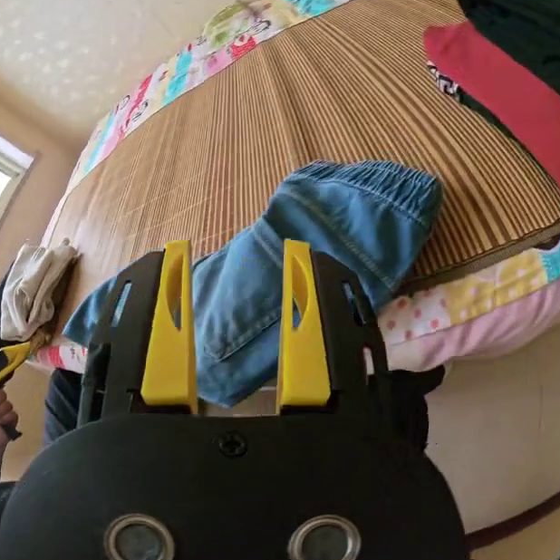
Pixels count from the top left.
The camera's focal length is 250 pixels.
| the bed near (268, 112) depth estimate (millimeters) | 407 |
| direct distance the bed near (268, 112)–pixel (76, 298) (millimeters) | 627 |
| deeper object, pixel (342, 125) vs pixel (103, 90) | pixel (103, 90) |
| pixel (76, 298) z distance from camera (millimeters) | 510 |
